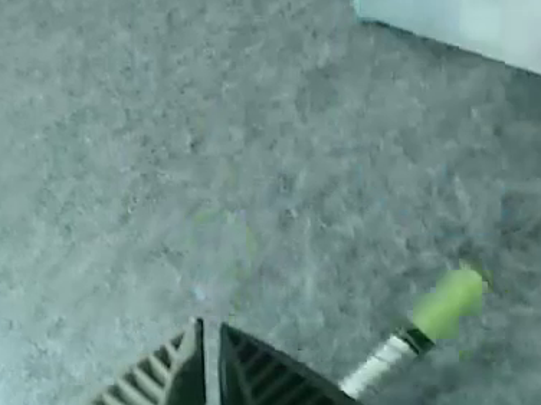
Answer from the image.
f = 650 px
[request] What's the camera-distance offset of the spot at (387, 201) beyond the spot at (317, 397)? No need to be exact. Don't use digits.
[reply] Fifteen centimetres.
[request] From where this photo was taken, how far away is the spot at (138, 221)? No need to be exact. Don't use digits.
[reply] Twenty-eight centimetres.
[request] I'd like the distance from the camera to the spot at (458, 187). No need to be exact. Don't use digits.
[reply] Twenty-four centimetres.
[request] Camera-to-pen located at (412, 333) range? No need to be exact. Don't use digits.
[reply] Twenty-two centimetres.
